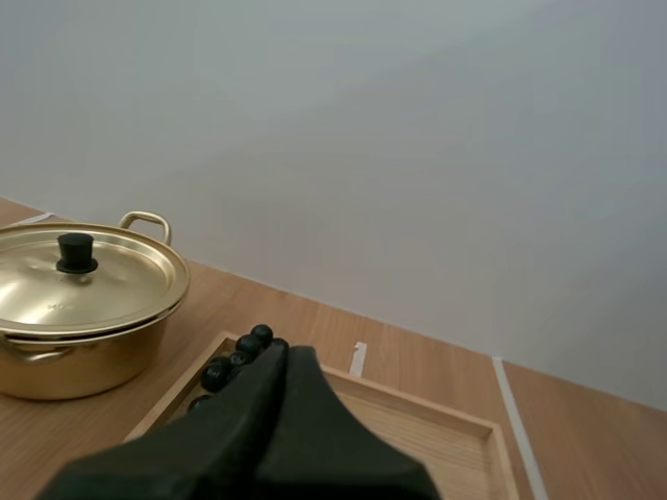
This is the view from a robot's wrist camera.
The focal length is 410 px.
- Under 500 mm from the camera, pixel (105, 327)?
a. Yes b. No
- a
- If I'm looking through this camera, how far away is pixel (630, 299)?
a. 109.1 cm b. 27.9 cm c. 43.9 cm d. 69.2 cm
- c
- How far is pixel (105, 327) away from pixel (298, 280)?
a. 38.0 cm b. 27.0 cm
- b
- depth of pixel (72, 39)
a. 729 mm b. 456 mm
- b
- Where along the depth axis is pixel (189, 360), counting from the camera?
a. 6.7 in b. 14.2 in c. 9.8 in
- b
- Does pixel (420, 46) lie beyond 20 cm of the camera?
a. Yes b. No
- a
